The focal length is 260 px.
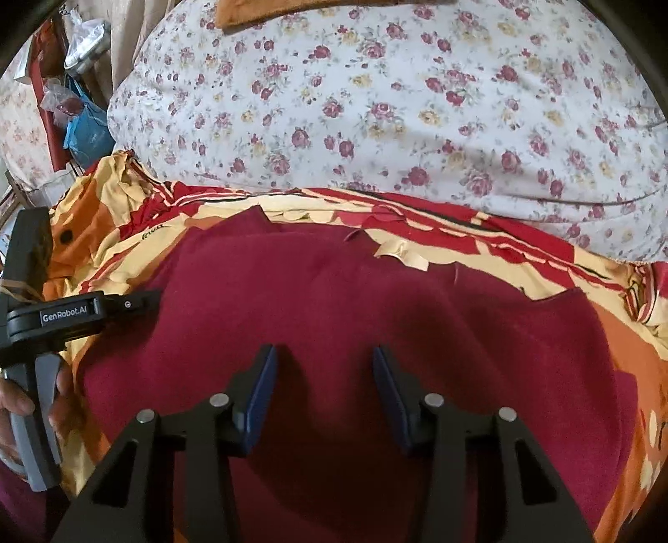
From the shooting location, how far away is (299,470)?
0.085 meters

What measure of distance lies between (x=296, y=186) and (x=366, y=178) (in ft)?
0.324

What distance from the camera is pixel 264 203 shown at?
0.325 m

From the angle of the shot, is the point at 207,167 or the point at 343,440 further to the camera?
the point at 207,167

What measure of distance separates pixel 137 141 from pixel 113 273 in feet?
1.377

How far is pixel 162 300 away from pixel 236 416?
0.450 feet

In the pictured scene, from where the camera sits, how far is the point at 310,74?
0.266 meters

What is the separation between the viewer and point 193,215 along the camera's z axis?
351 millimetres

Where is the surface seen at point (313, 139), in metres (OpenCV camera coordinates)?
(-0.012, -0.188, 0.292)

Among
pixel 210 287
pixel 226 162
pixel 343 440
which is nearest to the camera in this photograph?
pixel 343 440

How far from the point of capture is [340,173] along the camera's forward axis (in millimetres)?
301

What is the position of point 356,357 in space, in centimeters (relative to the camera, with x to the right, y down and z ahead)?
(1.6, 3.4, 11.9)

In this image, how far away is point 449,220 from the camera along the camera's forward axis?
24.7 cm

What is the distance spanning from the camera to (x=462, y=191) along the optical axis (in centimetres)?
25.0

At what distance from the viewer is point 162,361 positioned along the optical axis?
12.6 cm

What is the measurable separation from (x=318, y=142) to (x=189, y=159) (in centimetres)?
26.2

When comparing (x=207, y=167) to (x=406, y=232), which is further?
(x=207, y=167)

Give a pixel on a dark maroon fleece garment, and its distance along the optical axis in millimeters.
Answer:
(334, 301), 144 millimeters
